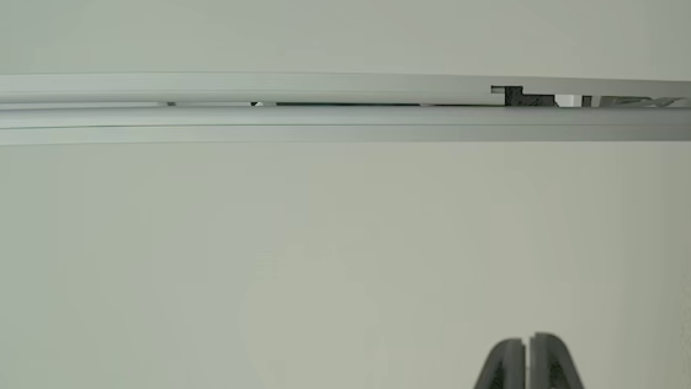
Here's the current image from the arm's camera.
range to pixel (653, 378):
70 cm
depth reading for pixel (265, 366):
83 cm
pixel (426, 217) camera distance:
72 cm
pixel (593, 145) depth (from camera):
66 cm
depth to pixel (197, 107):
76 cm
